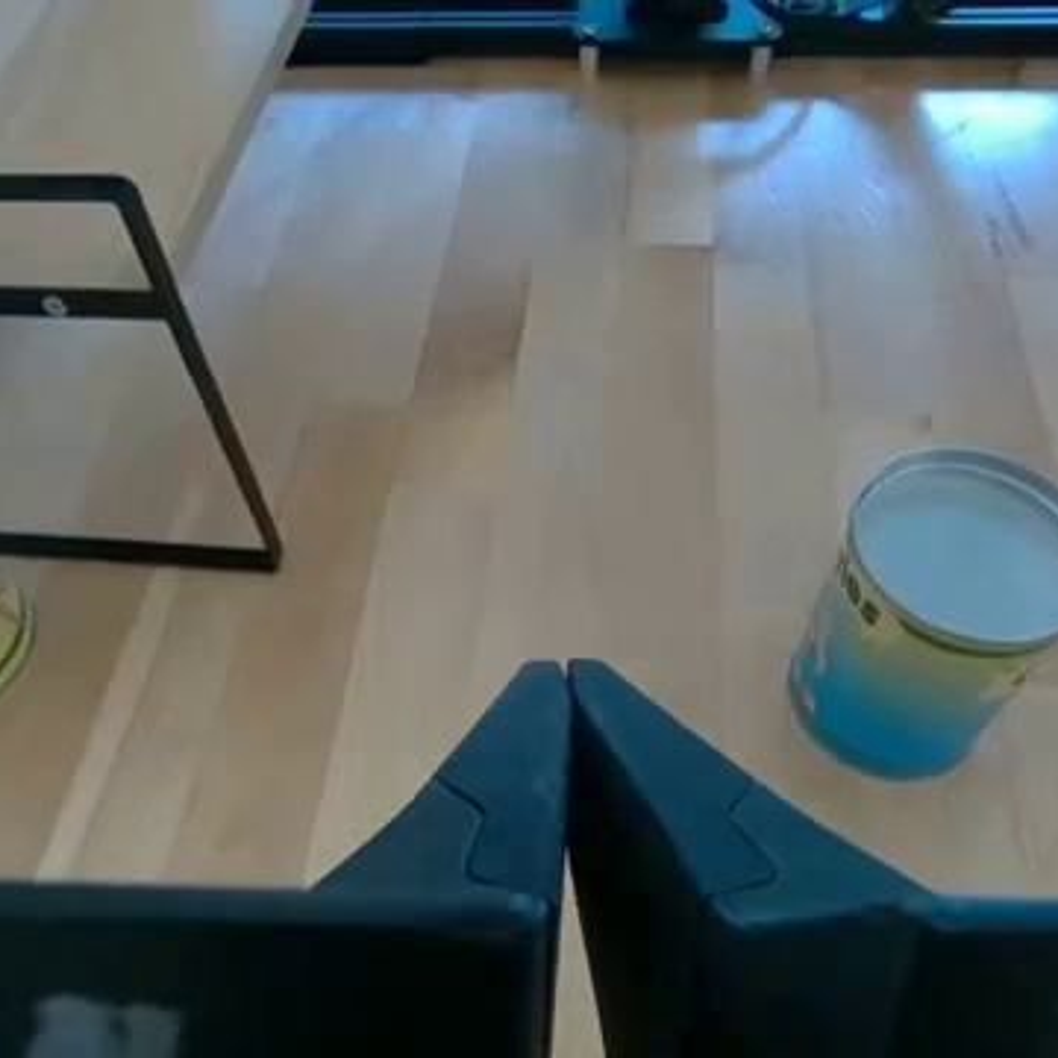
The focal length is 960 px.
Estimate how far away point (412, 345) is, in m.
0.471
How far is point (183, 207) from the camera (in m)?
0.302
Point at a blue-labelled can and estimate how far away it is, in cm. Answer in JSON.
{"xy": [962, 589], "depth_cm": 26.4}
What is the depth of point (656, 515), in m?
0.400
